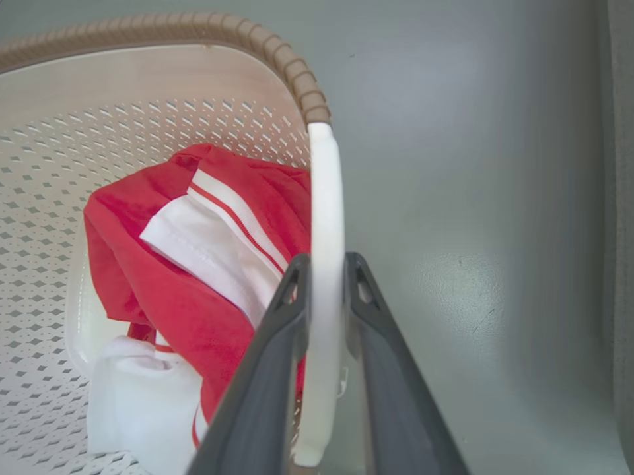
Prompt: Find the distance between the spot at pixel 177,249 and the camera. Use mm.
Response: About 184 mm.

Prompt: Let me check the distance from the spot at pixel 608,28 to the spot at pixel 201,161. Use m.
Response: They're about 0.294 m apart.

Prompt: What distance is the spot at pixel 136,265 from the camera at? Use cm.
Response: Maybe 17.1 cm.

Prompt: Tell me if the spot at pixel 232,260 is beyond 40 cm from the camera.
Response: Nope

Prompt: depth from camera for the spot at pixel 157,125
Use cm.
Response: Depth: 22.4 cm.

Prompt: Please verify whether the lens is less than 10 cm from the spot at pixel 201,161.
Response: Nope

